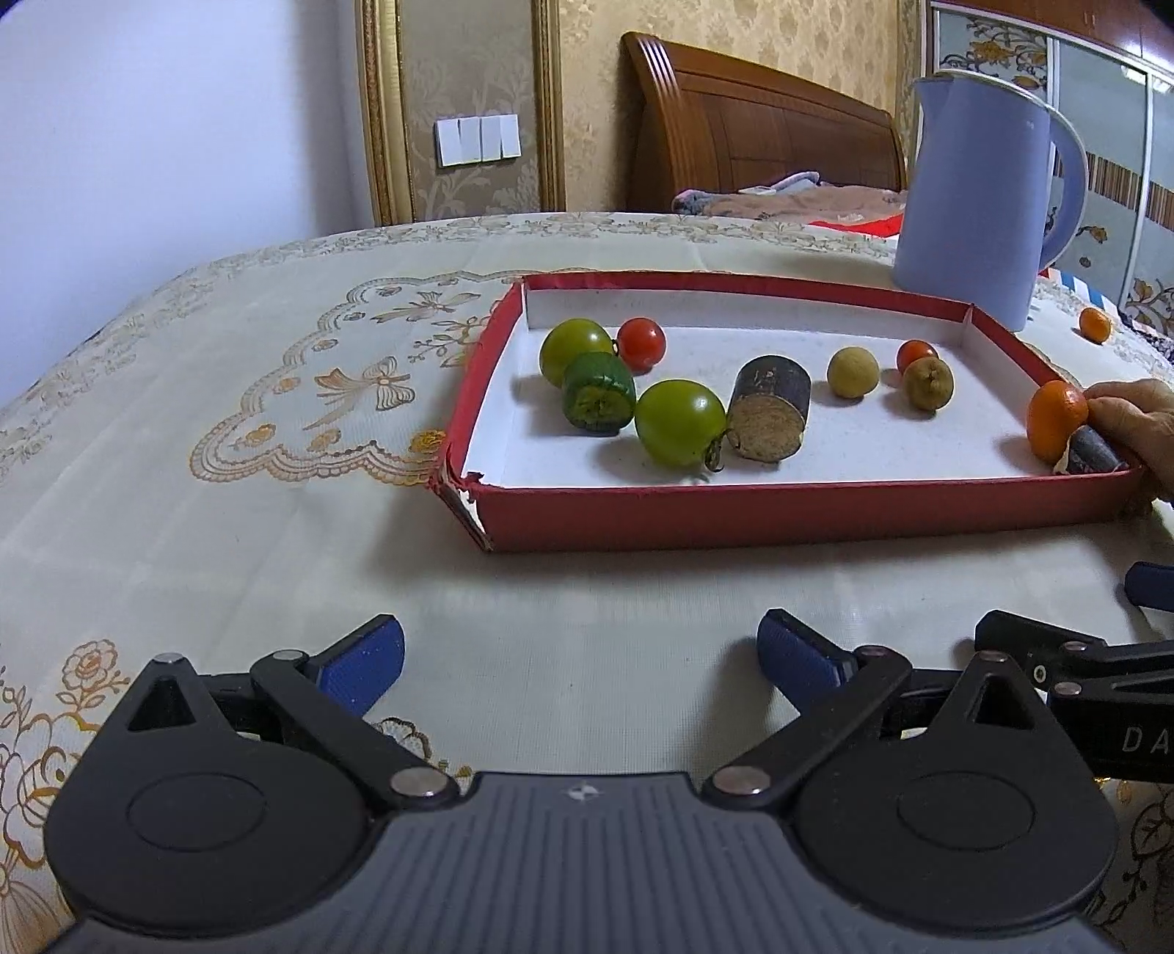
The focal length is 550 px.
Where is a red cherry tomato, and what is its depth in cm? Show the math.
Pixel: (641, 343)
Edges: (622, 325), (659, 362)
Size in the image = sqrt((659 - 622)^2 + (362 - 325)^2) = 52 px
Physical size ≈ 2.6 cm
Distance from the camera = focal length * physical size / size in the image = 550 * 2.6 / 52 = 27.5 cm
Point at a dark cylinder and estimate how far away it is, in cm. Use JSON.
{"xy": [770, 418], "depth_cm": 20.3}
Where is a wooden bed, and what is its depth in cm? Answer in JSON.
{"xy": [756, 140], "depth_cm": 125.4}
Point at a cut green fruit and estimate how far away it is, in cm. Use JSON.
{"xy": [597, 392], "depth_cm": 22.2}
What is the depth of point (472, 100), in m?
0.794
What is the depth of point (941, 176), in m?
0.347
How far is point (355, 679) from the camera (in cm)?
10.7
